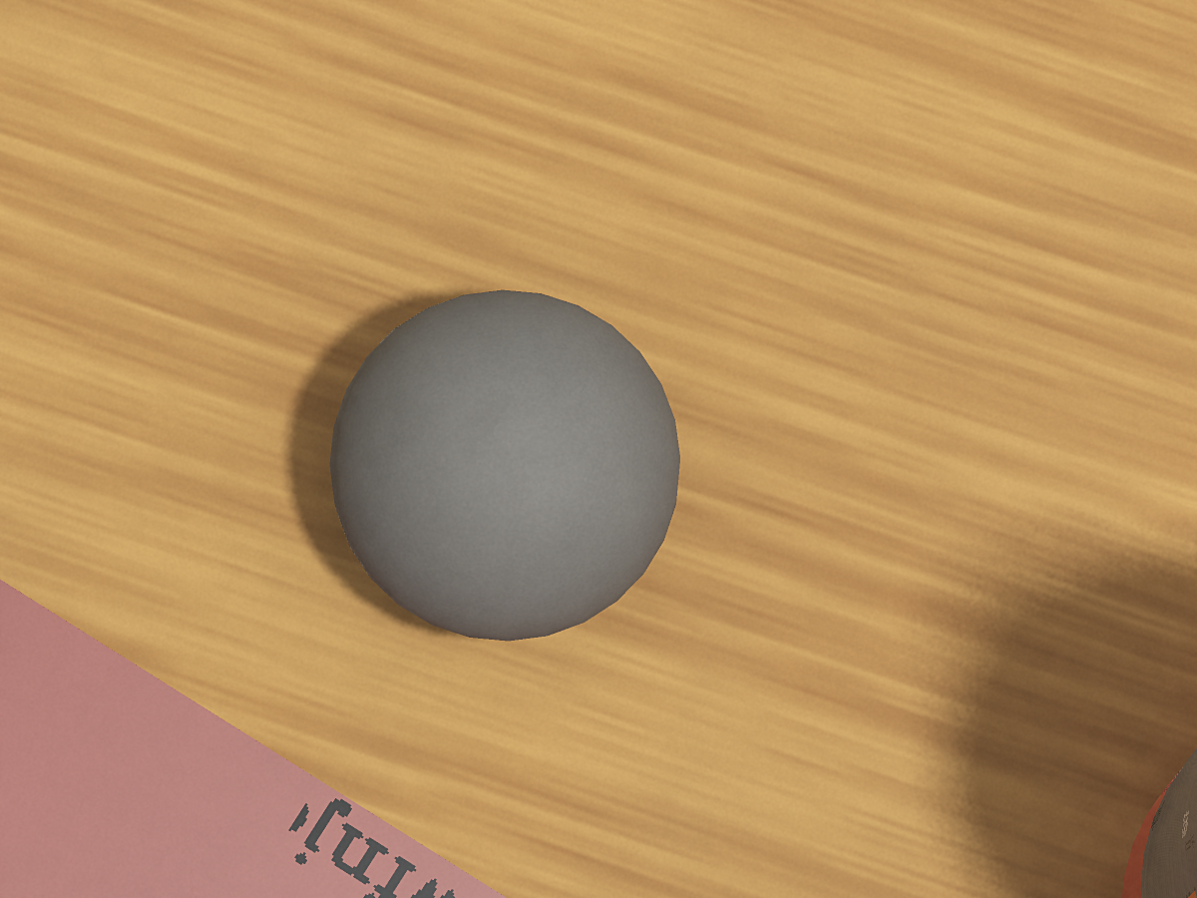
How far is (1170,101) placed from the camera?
3.619 ft

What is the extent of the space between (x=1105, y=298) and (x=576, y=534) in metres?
0.133

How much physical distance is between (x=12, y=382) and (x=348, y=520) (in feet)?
0.288

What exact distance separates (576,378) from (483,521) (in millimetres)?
32

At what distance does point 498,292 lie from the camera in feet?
3.440

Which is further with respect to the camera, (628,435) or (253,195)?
(253,195)

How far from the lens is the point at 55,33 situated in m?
1.105

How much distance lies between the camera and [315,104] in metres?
1.103

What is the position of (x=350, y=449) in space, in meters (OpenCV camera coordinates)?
(-0.046, 0.000, 1.039)

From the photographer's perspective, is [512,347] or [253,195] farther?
[253,195]

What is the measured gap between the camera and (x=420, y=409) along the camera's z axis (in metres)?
1.027

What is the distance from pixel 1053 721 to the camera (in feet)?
3.543

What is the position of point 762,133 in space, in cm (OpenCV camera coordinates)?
(3.3, -6.3, 110.2)

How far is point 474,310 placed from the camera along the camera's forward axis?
1040mm

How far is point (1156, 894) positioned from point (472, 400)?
155 mm

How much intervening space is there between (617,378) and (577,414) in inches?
0.54

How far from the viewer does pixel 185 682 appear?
108.1cm

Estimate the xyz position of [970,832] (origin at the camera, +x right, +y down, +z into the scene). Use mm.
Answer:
(72, 74, 1076)

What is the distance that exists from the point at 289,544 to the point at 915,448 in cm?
12.4

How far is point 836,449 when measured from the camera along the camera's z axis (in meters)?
1.090
